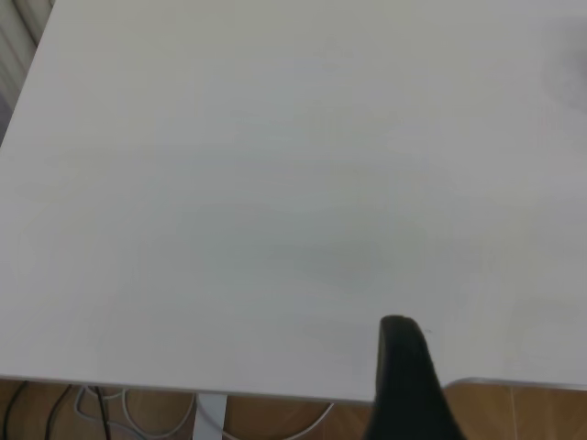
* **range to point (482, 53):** 60.4 cm.
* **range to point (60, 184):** 53.5 cm.
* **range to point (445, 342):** 46.6 cm.
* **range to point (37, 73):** 59.5 cm.
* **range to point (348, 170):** 54.0 cm.
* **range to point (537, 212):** 52.0 cm.
